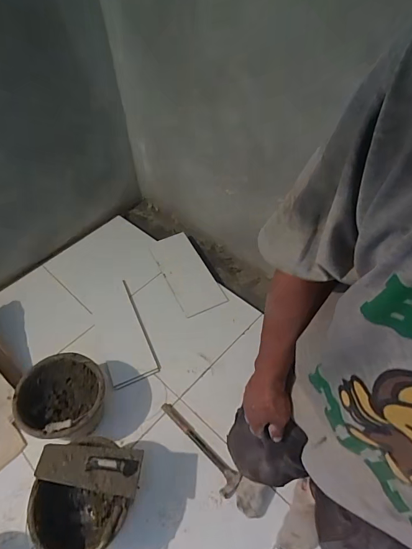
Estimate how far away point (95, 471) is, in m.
0.926
